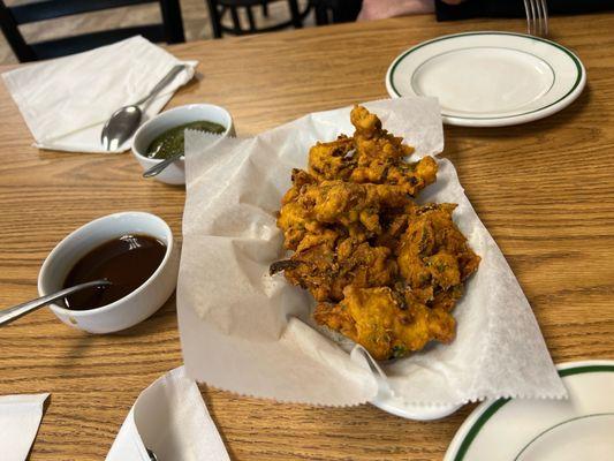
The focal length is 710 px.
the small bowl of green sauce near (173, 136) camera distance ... 64.1 cm
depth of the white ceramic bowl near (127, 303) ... 47.6 cm
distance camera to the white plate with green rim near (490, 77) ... 66.1 cm
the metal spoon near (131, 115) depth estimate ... 71.7 cm
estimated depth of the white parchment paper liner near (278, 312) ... 47.8 cm
